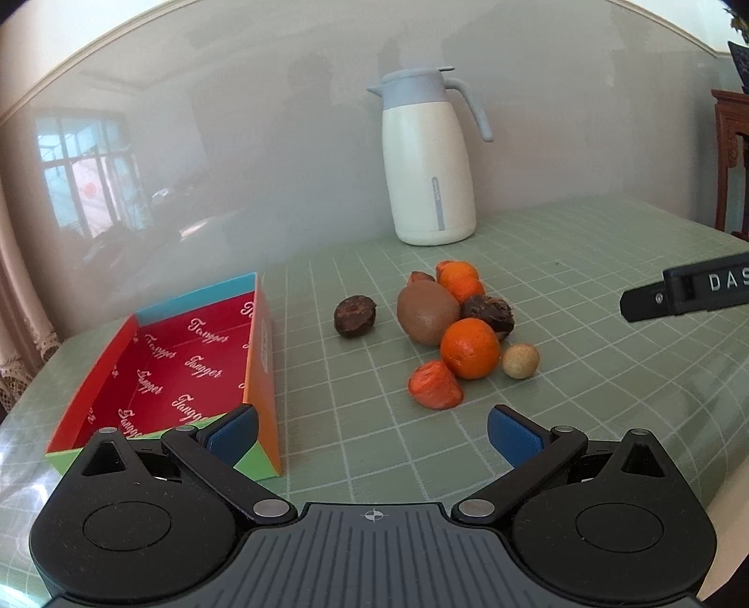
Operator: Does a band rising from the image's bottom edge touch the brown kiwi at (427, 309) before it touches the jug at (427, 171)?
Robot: yes
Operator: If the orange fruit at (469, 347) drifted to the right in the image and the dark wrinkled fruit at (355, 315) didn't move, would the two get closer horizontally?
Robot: no
